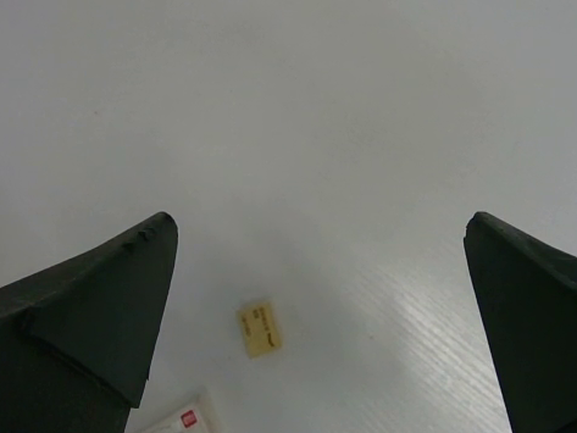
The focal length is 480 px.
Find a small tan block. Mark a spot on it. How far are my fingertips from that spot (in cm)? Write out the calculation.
Where the fingertips would meet: pixel (320, 225), depth: about 14.9 cm
Small tan block: pixel (259, 327), depth: about 31.9 cm
Ahead = object depth - fingertip depth = 31.9 - 14.9 = 17.0 cm
Right of the fingertips: about -4.3 cm
Down from the fingertips: about 9.5 cm
Distance = sqrt(ahead^2 + right^2 + down^2) = sqrt(17.0^2 + (-4.3)^2 + 9.5^2) = 19.9 cm
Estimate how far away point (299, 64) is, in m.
0.396
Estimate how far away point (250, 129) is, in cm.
37.8
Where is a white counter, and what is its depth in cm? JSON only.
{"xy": [419, 38], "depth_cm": 39.8}
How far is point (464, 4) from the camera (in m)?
0.408
